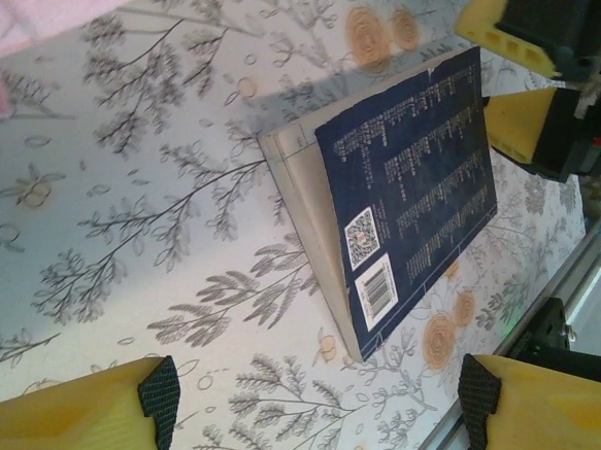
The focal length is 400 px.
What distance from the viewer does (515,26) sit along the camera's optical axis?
7.23 inches

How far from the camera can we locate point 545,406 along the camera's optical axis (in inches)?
2.59

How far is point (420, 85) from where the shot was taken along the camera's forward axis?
0.737 feet

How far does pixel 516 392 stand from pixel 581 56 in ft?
0.556

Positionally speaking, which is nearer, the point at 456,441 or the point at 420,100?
the point at 420,100

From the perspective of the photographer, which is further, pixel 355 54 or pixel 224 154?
pixel 355 54

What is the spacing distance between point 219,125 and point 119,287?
77 mm

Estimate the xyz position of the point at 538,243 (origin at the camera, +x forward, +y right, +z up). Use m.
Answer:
(0.395, 0.240, -0.019)

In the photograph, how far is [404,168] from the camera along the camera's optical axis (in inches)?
8.84

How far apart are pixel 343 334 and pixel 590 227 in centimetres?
48.3

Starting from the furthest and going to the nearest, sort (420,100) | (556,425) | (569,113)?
(569,113) > (420,100) > (556,425)

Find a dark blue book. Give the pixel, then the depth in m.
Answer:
[411, 186], 0.231 m

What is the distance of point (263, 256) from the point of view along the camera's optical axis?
0.185 m

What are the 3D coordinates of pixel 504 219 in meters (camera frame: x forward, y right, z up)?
(0.347, 0.180, 0.005)

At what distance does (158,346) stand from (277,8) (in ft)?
0.534

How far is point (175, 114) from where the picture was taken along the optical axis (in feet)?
0.528

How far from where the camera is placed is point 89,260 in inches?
5.51

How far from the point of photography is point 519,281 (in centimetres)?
36.3
